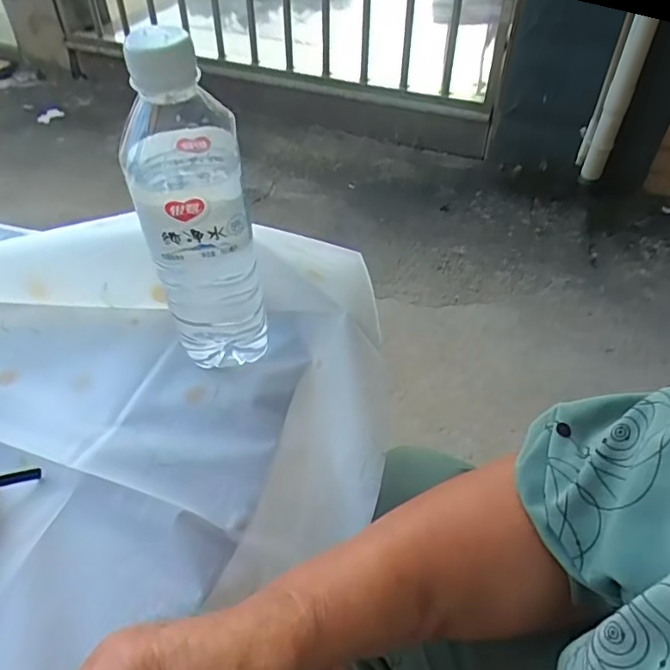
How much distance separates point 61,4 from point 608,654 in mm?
2305

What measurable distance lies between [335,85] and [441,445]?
53.03 inches

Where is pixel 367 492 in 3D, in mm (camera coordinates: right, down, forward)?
(20, 95, 347)

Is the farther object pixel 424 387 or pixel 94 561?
pixel 424 387

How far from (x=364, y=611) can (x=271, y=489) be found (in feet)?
0.35

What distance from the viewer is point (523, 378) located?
106.3 cm

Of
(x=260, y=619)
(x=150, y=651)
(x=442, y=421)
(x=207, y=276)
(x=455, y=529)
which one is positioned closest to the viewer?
(x=150, y=651)

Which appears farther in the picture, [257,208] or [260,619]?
[257,208]

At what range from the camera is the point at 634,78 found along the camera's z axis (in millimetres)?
1181

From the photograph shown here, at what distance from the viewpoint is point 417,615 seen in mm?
273

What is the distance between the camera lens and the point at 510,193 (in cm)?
151.1

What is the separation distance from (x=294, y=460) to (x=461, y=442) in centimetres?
66.2

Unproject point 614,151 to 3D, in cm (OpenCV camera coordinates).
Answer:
(67.2, -44.0, 137.7)

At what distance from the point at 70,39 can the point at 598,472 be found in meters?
2.24

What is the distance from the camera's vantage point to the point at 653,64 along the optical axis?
1208 mm

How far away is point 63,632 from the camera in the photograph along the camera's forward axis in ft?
0.95

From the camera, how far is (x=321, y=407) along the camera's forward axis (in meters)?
0.38

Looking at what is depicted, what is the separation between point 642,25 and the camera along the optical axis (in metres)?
1.04

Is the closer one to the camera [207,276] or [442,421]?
[207,276]

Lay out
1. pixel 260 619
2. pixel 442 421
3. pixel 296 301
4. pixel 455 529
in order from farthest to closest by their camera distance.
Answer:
pixel 442 421, pixel 296 301, pixel 455 529, pixel 260 619

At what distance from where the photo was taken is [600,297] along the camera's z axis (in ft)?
4.06

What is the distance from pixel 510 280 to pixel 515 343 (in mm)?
207

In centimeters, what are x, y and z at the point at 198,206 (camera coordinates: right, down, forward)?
(-7.1, -6.7, 30.0)
